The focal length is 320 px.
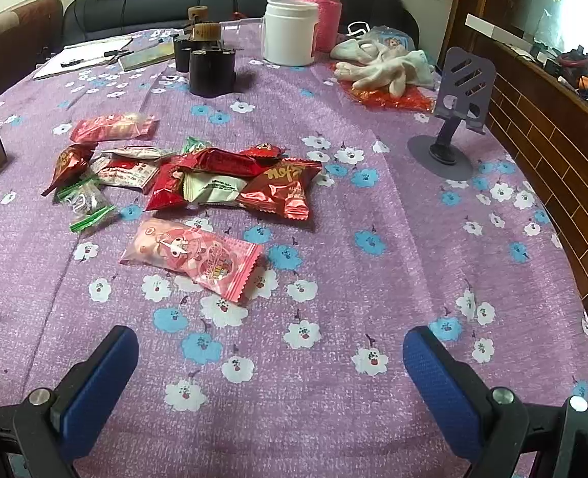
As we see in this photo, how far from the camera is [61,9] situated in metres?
1.10

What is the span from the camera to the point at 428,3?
128.4cm

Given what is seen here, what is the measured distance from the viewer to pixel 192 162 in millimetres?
216

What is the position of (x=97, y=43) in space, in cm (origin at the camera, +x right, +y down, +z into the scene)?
(-45.3, -46.3, 52.6)

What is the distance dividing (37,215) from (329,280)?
0.25m

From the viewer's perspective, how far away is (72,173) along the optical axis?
0.709ft

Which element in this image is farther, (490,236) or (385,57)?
(385,57)

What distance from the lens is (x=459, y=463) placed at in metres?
0.13

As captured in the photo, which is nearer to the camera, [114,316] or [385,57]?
[114,316]

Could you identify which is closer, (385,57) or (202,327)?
(202,327)

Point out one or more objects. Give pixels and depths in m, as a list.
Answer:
- pink packet (192, 257): 0.183 m
- purple phone stand (458, 106): 0.271 m

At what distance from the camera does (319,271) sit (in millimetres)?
208

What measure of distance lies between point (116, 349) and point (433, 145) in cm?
35.6

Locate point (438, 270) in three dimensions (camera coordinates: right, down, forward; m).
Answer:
(0.107, 0.023, 0.215)

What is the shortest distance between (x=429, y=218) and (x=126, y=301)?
0.24 metres

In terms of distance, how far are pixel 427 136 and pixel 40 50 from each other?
6.199 ft

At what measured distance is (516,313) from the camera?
0.20 meters

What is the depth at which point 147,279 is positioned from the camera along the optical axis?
0.616 feet
